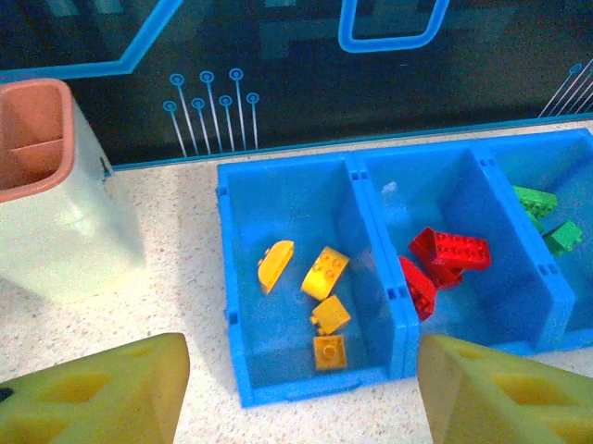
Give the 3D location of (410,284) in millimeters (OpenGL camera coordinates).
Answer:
(121, -66, -379)

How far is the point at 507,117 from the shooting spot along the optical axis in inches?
24.64

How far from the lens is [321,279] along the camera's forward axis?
40.6 centimetres

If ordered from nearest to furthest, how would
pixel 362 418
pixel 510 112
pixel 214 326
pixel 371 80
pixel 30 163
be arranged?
pixel 30 163 → pixel 362 418 → pixel 214 326 → pixel 371 80 → pixel 510 112

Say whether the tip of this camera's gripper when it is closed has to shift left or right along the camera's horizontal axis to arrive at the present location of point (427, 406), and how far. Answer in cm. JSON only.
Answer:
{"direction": "right", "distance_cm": 3.1}

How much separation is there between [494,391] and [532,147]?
1.566 feet

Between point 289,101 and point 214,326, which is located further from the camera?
point 289,101

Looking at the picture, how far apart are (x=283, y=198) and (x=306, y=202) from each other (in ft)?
0.104

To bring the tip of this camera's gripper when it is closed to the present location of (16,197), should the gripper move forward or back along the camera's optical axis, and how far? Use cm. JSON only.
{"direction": "forward", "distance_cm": 16.6}

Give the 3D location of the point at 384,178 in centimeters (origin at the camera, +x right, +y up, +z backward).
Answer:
(10.8, 5.4, -44.5)

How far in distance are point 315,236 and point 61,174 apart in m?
0.294

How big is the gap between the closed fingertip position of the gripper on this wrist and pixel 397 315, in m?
0.243

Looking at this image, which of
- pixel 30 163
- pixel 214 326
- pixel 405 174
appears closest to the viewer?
pixel 30 163

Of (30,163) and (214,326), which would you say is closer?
(30,163)

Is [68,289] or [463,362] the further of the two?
[68,289]

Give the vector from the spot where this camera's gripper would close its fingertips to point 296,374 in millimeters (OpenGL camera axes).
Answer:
(-1, -131, -295)

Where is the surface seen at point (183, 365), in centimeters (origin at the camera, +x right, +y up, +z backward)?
(-2.9, -3.7, -9.1)

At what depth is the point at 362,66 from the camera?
1.579ft

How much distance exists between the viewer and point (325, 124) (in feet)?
1.839

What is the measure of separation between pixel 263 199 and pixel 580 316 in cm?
41.0

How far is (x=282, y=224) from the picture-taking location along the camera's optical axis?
0.481m

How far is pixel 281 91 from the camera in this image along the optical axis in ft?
1.611

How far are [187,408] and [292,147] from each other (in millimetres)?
393

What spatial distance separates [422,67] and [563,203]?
0.874ft

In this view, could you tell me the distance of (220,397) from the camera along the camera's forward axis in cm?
37.6

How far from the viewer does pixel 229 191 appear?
1.262 feet

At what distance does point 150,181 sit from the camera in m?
0.518
